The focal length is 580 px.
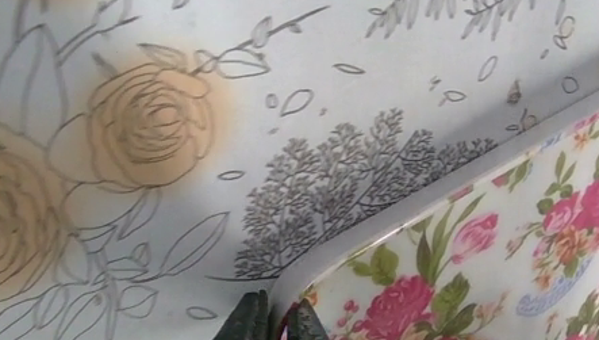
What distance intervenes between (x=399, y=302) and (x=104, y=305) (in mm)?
87

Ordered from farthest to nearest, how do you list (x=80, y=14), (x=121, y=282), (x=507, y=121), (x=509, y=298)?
(x=509, y=298) → (x=507, y=121) → (x=121, y=282) → (x=80, y=14)

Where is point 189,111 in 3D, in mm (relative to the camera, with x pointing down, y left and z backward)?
(-12, 23, -122)

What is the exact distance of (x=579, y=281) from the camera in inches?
8.99

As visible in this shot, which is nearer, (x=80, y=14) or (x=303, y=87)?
(x=80, y=14)

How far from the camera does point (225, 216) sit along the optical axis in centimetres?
13.6

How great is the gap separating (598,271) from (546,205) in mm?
60

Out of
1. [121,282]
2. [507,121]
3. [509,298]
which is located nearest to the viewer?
[121,282]

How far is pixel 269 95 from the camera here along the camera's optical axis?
130 mm

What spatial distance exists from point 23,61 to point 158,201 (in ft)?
0.13

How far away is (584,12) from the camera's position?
6.82 inches

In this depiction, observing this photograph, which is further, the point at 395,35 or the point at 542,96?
the point at 542,96

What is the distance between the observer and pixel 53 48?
0.10m

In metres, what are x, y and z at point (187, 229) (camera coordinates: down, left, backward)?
(0.014, 0.026, -0.132)

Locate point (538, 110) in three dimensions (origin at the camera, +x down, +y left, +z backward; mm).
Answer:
(-17, -72, -180)

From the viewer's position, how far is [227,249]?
140mm

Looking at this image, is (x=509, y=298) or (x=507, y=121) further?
(x=509, y=298)

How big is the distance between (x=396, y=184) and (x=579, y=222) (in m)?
0.09

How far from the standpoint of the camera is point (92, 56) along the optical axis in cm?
10.8

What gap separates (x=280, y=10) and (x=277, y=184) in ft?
0.13

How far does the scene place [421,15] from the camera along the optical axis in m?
0.14

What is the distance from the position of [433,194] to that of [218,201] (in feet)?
0.21

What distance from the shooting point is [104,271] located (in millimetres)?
125
